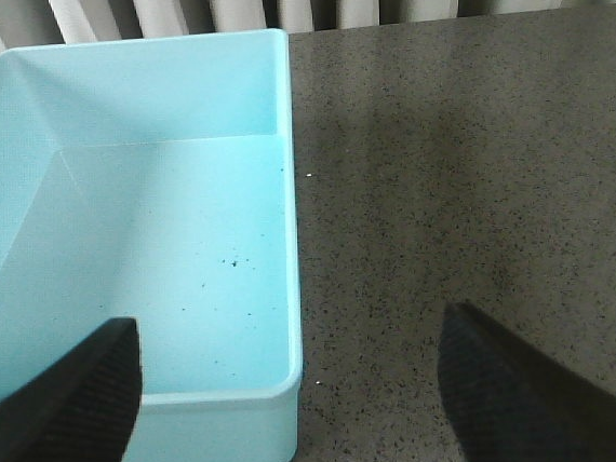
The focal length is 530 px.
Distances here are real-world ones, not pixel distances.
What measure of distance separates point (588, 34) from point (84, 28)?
22.33 inches

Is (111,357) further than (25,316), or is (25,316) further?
(25,316)

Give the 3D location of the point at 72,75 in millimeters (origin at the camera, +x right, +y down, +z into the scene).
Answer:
(-201, -134, 450)

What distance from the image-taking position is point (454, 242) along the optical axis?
39.8 centimetres

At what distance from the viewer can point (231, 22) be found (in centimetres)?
62.1

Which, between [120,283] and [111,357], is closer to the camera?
[111,357]

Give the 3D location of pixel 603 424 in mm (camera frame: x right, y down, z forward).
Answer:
(38, 25, 70)

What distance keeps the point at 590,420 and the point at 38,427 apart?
73mm

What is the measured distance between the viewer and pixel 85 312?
1.222ft

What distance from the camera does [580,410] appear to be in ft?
0.24

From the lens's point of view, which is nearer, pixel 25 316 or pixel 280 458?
pixel 280 458

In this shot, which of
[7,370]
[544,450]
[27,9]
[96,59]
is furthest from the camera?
[27,9]

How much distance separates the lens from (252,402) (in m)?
0.22

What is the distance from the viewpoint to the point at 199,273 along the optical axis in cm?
38.9

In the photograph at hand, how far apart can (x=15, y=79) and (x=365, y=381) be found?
37.2cm

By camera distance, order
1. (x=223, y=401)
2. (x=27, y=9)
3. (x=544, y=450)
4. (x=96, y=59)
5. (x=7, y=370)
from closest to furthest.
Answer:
(x=544, y=450), (x=223, y=401), (x=7, y=370), (x=96, y=59), (x=27, y=9)

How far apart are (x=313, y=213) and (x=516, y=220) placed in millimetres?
156

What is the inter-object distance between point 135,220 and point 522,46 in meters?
0.45

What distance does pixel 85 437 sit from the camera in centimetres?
8.4

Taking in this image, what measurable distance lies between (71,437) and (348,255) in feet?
1.06

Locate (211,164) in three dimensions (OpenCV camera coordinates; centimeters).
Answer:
(-8.7, -6.0, 47.5)

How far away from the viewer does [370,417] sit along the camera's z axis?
1.026ft

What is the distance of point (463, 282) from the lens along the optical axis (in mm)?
373
